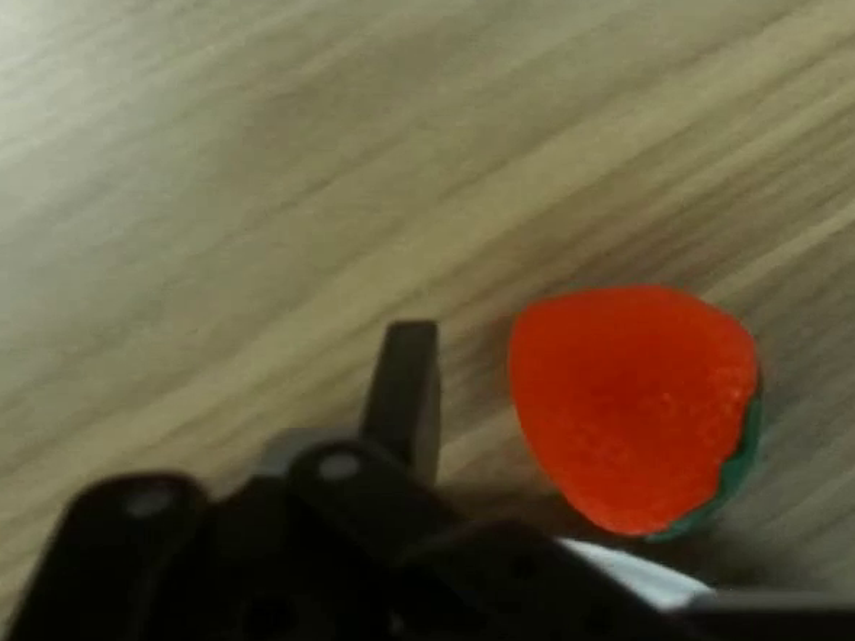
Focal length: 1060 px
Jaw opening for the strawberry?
About 42 millimetres.
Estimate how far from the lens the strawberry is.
About 179 millimetres.
